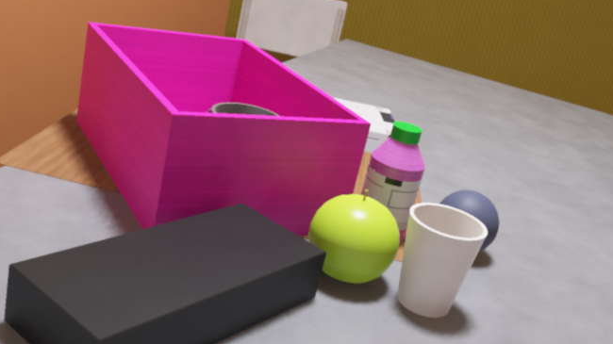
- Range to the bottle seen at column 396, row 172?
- 0.703 metres
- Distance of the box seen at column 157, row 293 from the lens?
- 0.479 metres
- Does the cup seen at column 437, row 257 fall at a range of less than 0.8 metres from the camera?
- yes
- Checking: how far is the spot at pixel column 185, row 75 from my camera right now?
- 0.896 metres
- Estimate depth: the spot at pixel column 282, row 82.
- 0.824 metres
